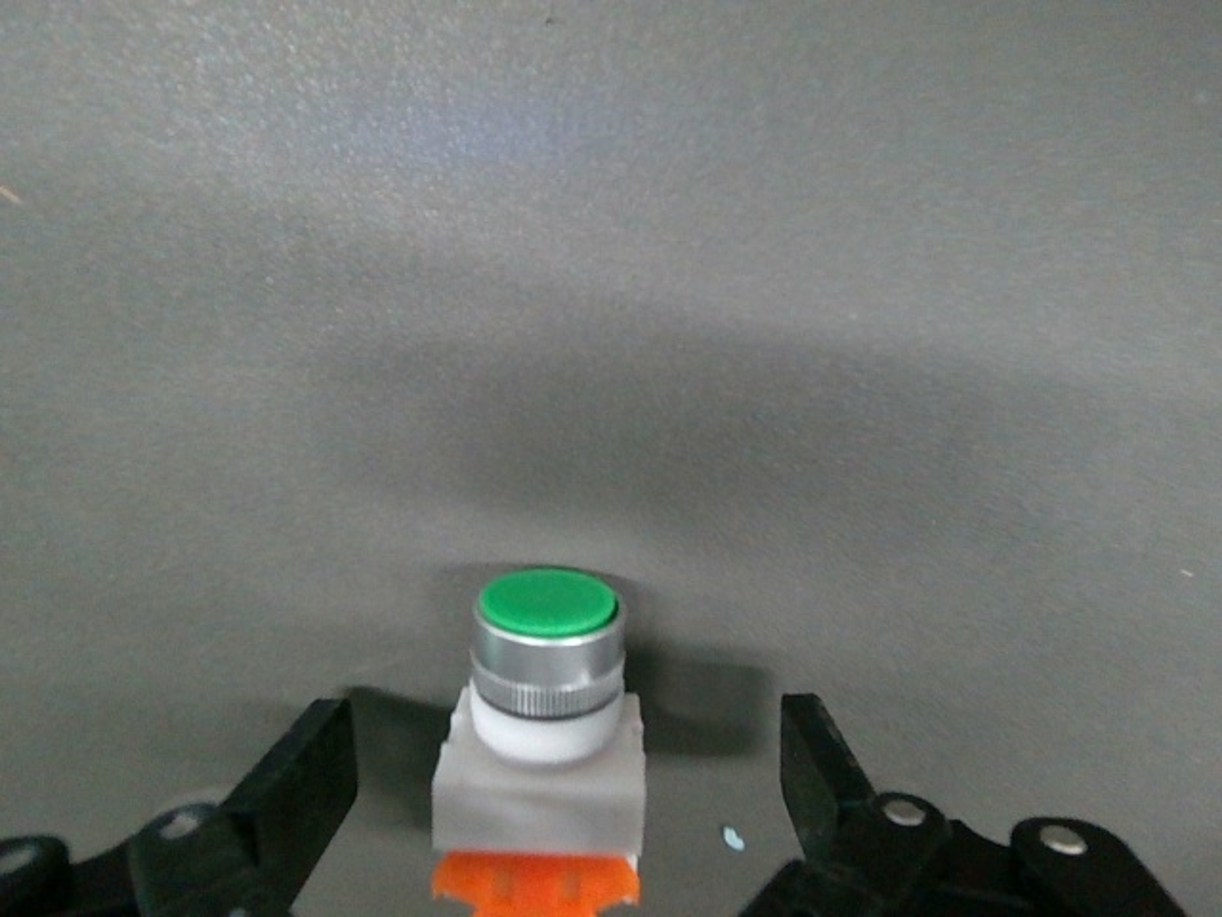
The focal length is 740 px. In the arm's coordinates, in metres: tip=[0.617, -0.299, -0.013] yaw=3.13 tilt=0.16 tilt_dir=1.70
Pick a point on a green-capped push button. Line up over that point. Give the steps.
Green-capped push button: pixel (543, 736)
Spot straight below the gripper: (570, 746)
Error right in the picture ≈ -0.002 m
Error up in the picture ≈ 0.026 m
Picture right, in the arm's axes = (cos(yaw), sin(yaw)) = (cos(3.13), sin(3.13)) = (-1.000, 0.012)
Picture up, in the arm's axes = (-sin(yaw), cos(yaw)) = (-0.012, -1.000)
Move = error right × picture right + error up × picture up = -0.002 × (-1.000, 0.012) + 0.026 × (-0.012, -1.000) = (0.002, -0.026) m
New position = tip + move = (0.617, -0.299) + (0.002, -0.026) = (0.619, -0.325) m
Length of the move = √(0.002² + (-0.026)²) = 0.026 m
Lined up already (within 0.02 m)? 0.026 ≥ 0.02, so no
